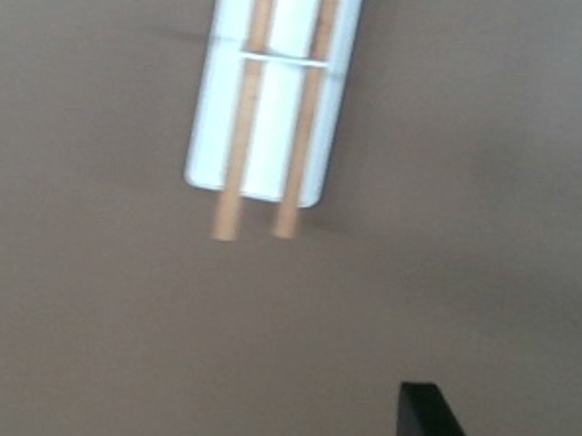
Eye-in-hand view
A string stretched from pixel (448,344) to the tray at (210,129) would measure 26.8 cm.
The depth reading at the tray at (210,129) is 59.9 cm.
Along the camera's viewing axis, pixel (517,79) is 60.4 cm out.
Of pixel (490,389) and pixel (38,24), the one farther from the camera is pixel (490,389).
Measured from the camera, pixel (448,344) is 66.3 cm away.
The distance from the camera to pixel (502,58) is 59.9 cm.
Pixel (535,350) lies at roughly 66.5 cm from the camera.
